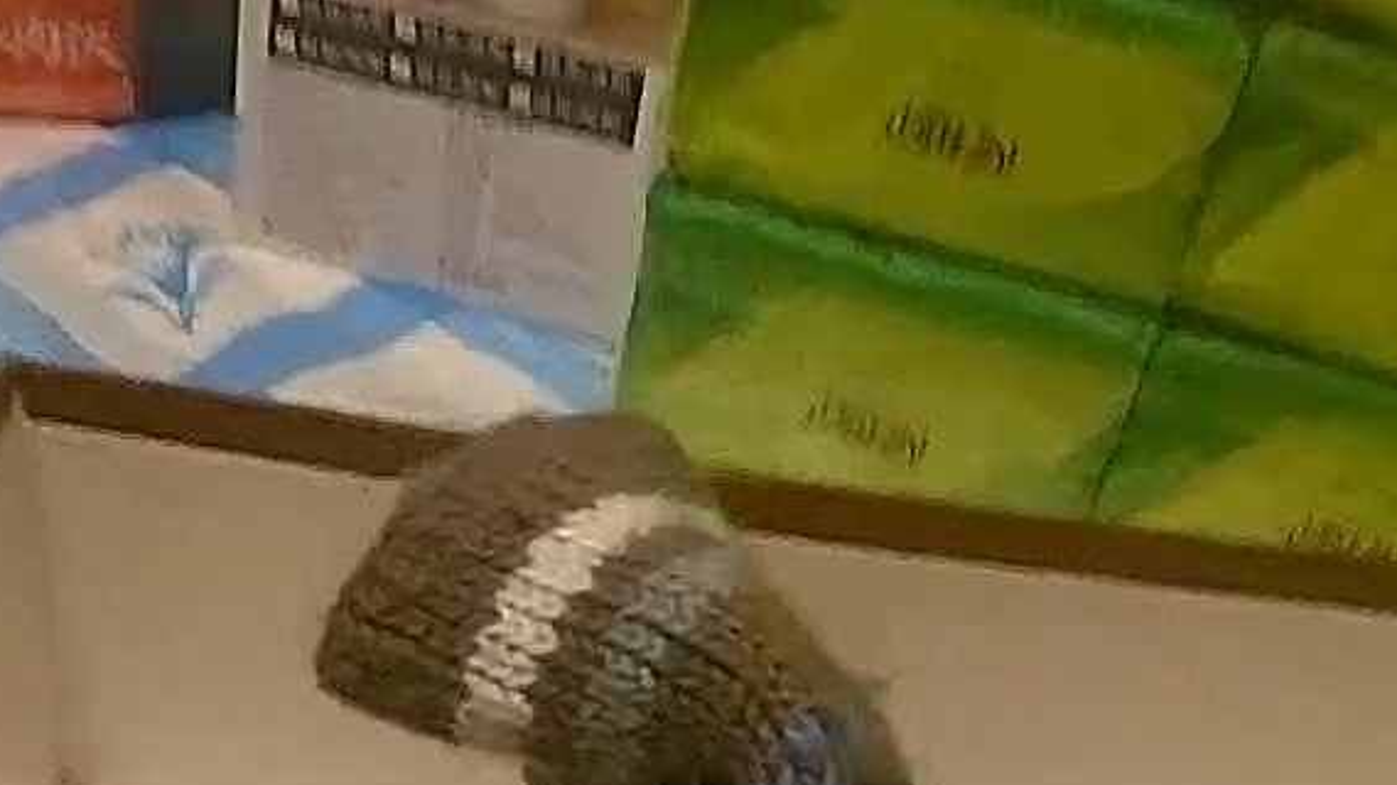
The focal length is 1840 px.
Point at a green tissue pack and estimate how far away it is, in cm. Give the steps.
Position in the image: (799, 354)
Edge pixels: (637, 309), (1112, 443)
Size in the image = sqrt((1112 - 637)^2 + (443 - 309)^2) = 494 px
Physical size: about 12.7 cm
Depth = focal length * physical size / size in the image = 1840 * 12.7 / 494 = 47.3 cm
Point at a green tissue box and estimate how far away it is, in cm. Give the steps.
Position in the image: (894, 77)
Edge pixels: (691, 20), (1208, 159)
Size in the image = sqrt((1208 - 691)^2 + (159 - 20)^2) = 535 px
Physical size: about 12.8 cm
Depth = focal length * physical size / size in the image = 1840 * 12.8 / 535 = 44.0 cm
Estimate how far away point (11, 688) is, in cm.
31.0
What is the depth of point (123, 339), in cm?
49.0
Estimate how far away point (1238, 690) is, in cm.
33.8
